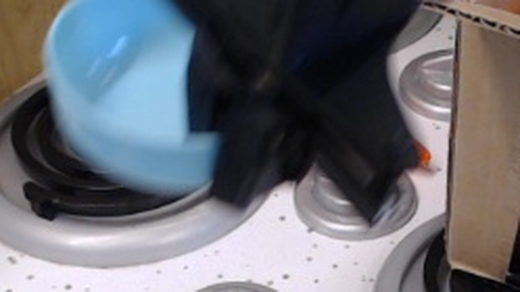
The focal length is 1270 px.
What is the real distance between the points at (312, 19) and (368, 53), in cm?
2.3
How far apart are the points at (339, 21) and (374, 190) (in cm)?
4.2
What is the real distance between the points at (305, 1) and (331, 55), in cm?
2.5
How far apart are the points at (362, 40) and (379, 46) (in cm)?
0.4
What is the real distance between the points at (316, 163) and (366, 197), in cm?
1.9
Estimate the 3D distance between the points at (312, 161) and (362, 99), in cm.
2.7
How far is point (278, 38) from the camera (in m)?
0.302
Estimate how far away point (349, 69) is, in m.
0.313
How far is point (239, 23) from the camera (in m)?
0.311
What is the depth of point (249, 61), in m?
0.330
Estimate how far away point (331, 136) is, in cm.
32.4
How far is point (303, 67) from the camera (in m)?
0.310
